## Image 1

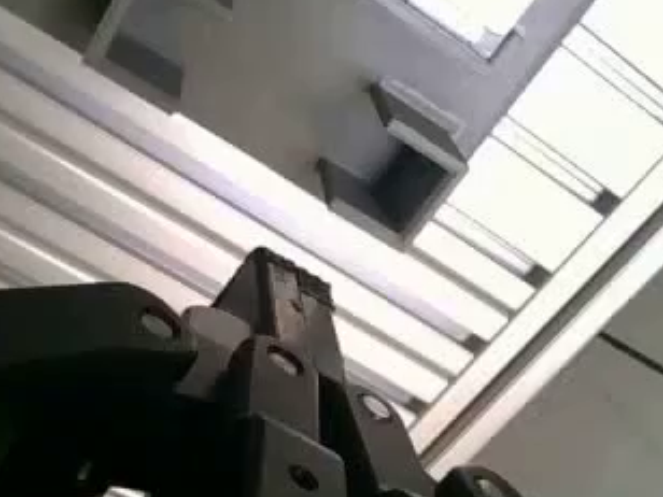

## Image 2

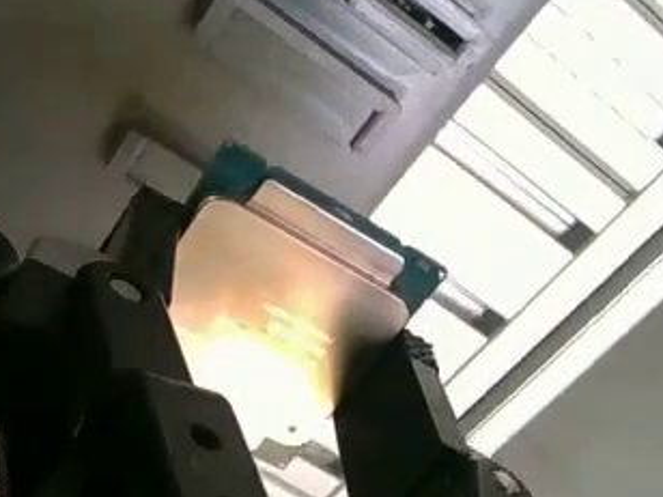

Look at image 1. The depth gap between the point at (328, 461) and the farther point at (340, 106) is 23 cm.
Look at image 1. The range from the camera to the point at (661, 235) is 36 cm.
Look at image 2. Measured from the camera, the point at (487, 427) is 31 cm away.
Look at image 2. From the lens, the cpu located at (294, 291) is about 14 cm away.
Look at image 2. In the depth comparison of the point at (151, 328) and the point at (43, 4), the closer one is the point at (151, 328).
